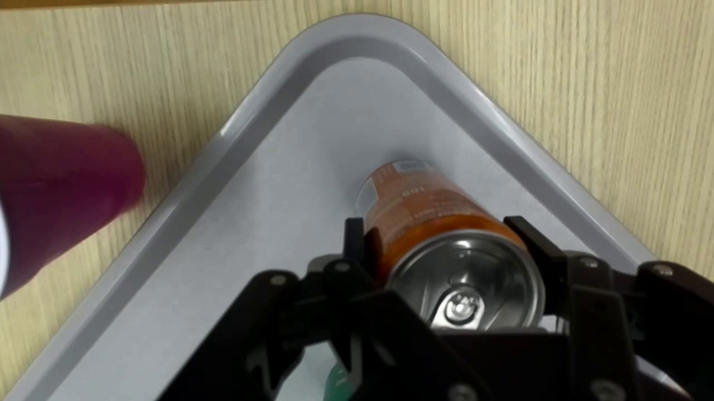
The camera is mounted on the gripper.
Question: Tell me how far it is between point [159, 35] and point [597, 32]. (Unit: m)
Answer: About 0.245 metres apart.

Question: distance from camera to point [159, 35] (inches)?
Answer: 9.1 inches.

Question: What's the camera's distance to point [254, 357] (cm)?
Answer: It's 9.1 centimetres away.

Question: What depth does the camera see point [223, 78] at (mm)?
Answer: About 236 millimetres from the camera.

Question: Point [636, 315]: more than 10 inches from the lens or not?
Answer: no

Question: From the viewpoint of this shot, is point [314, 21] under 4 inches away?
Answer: no

